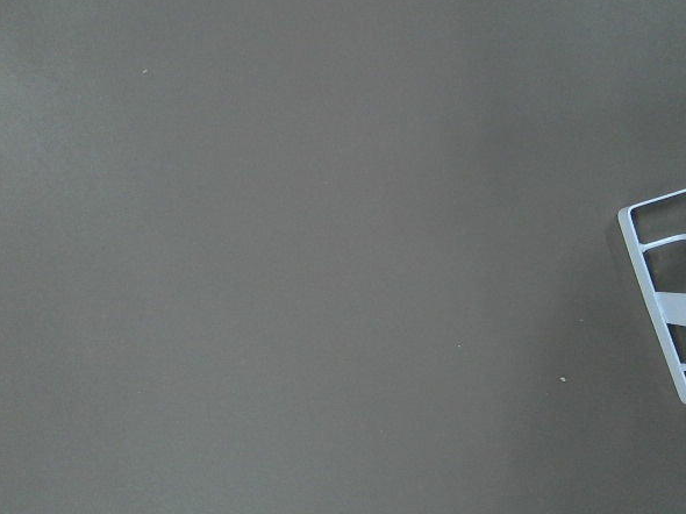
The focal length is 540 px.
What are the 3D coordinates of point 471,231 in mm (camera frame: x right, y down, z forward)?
(82, -16, 345)

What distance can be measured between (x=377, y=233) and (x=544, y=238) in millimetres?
107

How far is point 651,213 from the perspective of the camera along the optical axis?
340 mm

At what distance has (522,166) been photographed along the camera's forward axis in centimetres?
34.5

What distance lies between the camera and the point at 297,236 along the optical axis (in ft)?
1.144

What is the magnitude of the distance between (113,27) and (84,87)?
0.144 feet

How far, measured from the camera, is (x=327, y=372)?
345mm

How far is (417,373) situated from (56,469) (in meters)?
0.241

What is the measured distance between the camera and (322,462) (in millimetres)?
343

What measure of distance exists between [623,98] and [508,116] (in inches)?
2.93

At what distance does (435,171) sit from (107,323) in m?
0.233

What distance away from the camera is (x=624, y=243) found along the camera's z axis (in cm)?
34.0

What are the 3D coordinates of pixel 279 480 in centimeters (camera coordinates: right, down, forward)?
(-4.0, 14.3, 34.3)

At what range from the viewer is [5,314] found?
0.354m

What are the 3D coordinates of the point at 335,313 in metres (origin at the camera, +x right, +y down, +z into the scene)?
(-0.005, 0.036, 0.346)

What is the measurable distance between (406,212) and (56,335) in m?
0.240

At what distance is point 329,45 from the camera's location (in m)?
0.352

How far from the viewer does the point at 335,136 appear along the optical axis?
35.0 cm
